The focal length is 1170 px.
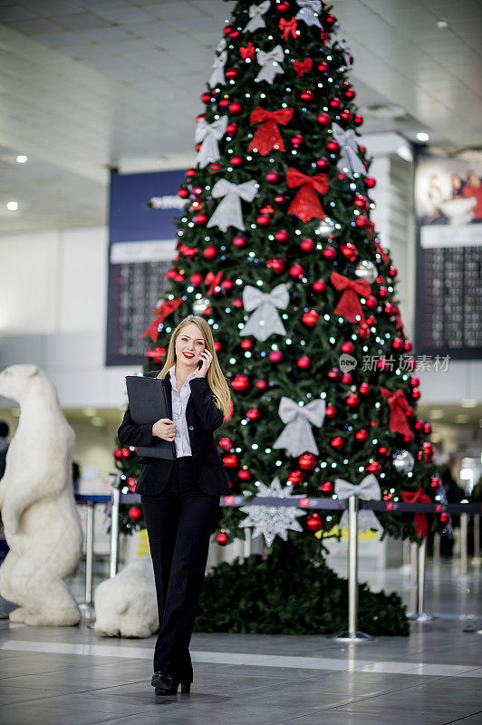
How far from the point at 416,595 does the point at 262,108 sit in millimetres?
3873

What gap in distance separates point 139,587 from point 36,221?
13.1 metres

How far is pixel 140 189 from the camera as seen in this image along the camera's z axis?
1577 centimetres

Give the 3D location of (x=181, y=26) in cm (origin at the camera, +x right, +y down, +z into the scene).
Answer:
(-57, -323, 1122)

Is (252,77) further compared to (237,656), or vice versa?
(252,77)

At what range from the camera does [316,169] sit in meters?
7.82

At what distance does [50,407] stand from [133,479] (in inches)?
30.9

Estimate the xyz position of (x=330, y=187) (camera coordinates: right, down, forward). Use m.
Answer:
(0.59, -1.17, 7.75)

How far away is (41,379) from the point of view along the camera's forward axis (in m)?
8.06

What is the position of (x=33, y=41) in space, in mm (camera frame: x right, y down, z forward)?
(-2082, -3215, 11680)

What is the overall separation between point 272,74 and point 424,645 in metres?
3.85

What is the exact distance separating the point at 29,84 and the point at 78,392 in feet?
21.2

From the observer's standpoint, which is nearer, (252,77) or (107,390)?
(252,77)

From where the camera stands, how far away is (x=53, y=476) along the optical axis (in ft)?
25.7

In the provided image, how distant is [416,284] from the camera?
48.0ft

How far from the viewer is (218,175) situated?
7957mm

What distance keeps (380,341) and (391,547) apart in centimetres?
863

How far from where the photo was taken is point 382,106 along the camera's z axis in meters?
13.5

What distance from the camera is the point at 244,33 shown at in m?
8.17

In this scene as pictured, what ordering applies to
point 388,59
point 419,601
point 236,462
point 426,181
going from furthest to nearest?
point 426,181 → point 388,59 → point 419,601 → point 236,462

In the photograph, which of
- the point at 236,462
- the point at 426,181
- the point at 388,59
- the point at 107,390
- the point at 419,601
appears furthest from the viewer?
the point at 107,390

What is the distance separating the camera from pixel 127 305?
16250 mm

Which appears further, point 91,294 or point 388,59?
point 91,294
